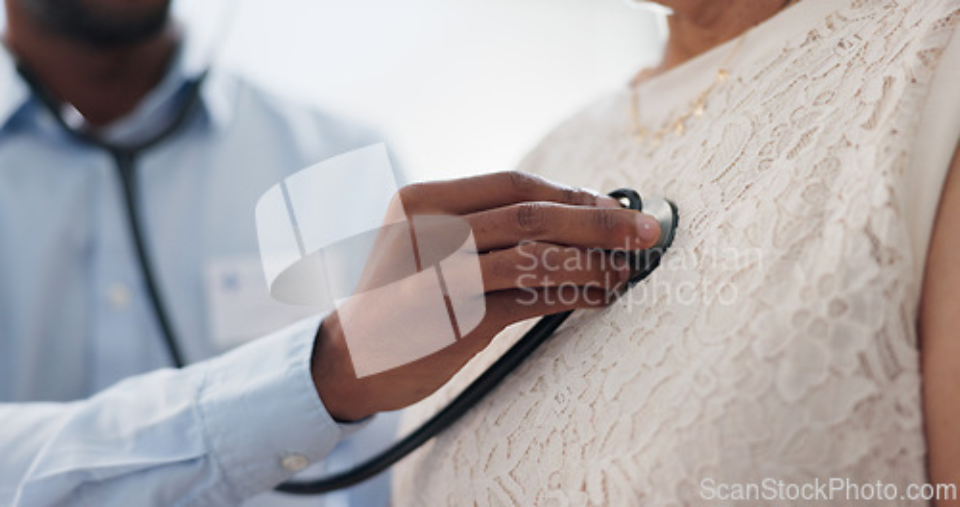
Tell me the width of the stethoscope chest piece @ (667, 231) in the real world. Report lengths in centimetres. 4.1 cm
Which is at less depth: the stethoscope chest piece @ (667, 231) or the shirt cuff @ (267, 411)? The stethoscope chest piece
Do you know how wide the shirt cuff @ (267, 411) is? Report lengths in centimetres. 10.3 cm
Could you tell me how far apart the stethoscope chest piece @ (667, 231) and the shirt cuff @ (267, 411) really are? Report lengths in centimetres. 27.5 cm
